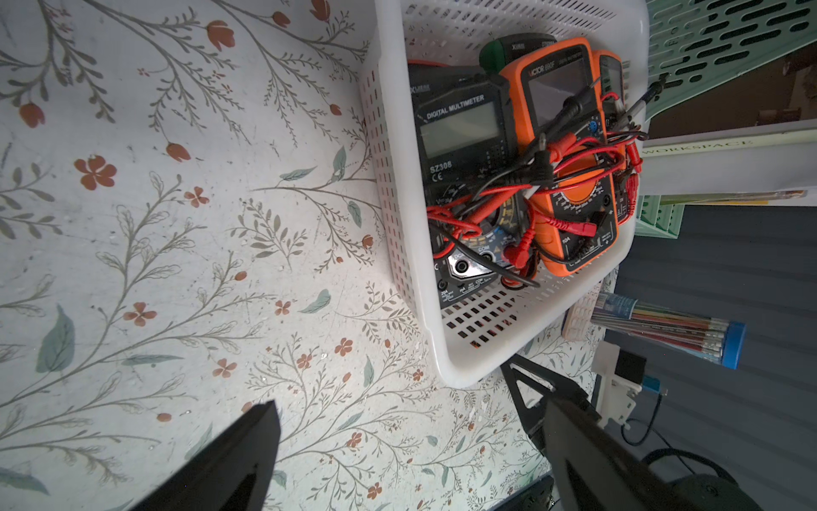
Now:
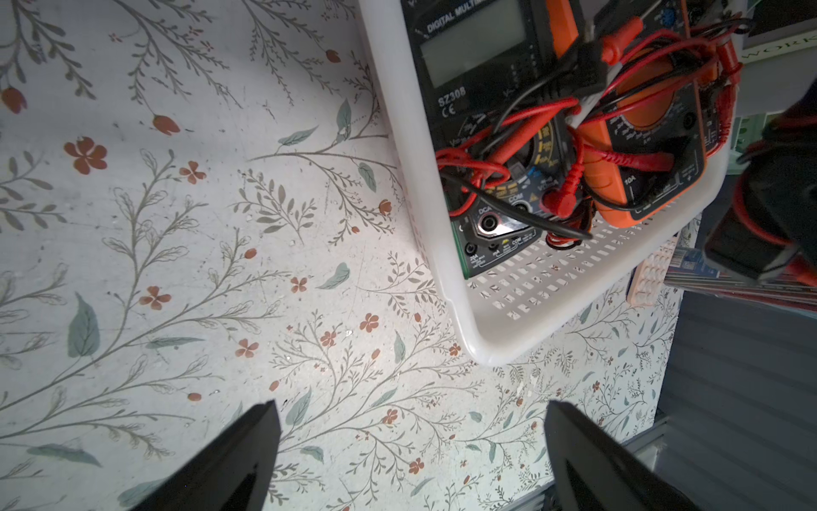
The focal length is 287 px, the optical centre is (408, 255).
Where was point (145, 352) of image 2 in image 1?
[120, 369]
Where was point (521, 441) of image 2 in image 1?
[470, 465]
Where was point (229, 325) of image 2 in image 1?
[210, 345]
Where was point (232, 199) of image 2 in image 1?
[230, 224]
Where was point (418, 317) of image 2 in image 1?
[387, 343]
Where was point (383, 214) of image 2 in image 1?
[365, 247]
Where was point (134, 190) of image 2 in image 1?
[137, 208]
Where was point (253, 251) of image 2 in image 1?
[243, 273]
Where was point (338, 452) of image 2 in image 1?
[302, 477]
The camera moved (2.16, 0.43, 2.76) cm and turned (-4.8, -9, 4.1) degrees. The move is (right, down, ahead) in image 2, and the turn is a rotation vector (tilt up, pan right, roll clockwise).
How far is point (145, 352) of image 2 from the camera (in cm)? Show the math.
Match in image 1: (120, 369)
Lens distortion: small
Without the rotation = (120, 369) rotated by (4.8, 9, -4.1) degrees = (211, 346)
Shift in x = 211 − 145 = 66 px
Pixels from centre = 211 − 408 = -197 px
Depth = (focal length × move right − pixels from centre × move ahead) / shift = (287 × 2.16 − (-197) × 2.76) / 66 = (619.92 − (-543.72)) / 66 = 1163.64 / 66 = 17.6 cm
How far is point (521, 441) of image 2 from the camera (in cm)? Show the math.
Match in image 1: (470, 465)
Lens distortion: small, but non-square pixels can throw off triangulation
Estimated depth ≈ 38.6 cm
